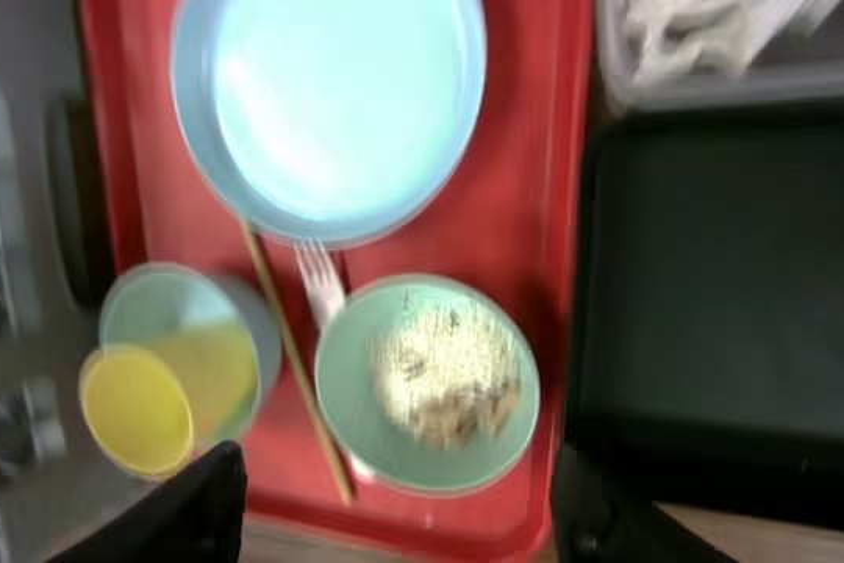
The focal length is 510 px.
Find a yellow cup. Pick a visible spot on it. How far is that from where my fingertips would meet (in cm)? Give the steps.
Where the fingertips would meet: at (395, 466), depth: about 9.5 cm
Yellow cup: at (168, 388), depth: about 27.8 cm
Forward = object depth - fingertip depth = 27.8 - 9.5 = 18.3 cm
Right of the fingertips: about -12.6 cm
Down from the fingertips: about 2.5 cm
Straight-line distance = sqrt(forward^2 + right^2 + down^2) = sqrt(18.3^2 + (-12.6)^2 + 2.5^2) = 22.4 cm
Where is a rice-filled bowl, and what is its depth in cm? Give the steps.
Pixel: (427, 390)
Edges: (316, 384), (538, 384)
Size in the image = 538 - 316 = 222 px
Actual size: about 12.6 cm
Depth = focal length * actual size / size in the image = 510 * 12.6 / 222 = 28.9 cm
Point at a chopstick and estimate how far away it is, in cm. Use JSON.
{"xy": [333, 460], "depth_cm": 34.2}
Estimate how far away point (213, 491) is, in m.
0.08
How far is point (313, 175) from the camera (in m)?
0.30
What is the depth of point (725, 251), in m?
0.25
